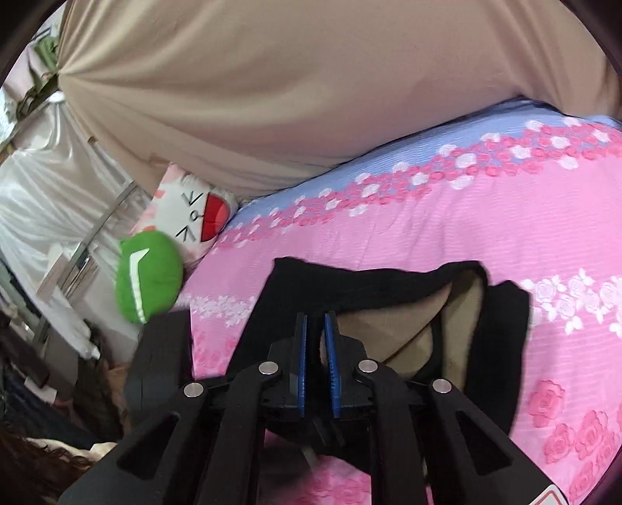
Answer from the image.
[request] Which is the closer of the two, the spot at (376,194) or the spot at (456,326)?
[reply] That would be the spot at (456,326).
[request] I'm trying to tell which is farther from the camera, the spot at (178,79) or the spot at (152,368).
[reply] The spot at (178,79) is the more distant one.
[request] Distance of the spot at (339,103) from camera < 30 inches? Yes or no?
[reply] Yes
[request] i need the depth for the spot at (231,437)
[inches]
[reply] The spot at (231,437) sits about 1.9 inches away.
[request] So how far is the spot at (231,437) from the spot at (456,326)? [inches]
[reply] They're about 7.9 inches apart.
